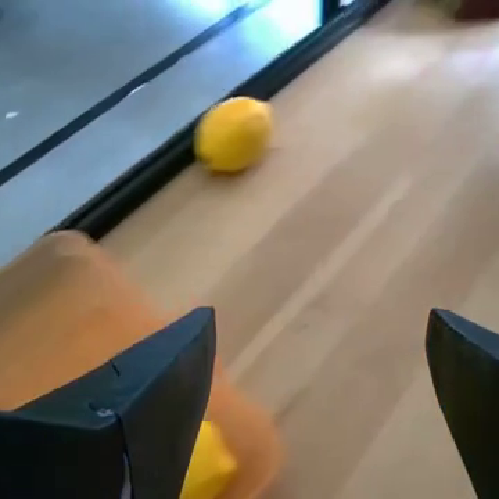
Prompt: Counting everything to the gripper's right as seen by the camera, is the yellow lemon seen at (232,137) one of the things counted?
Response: no

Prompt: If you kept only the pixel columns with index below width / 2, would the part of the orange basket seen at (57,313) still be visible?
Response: yes

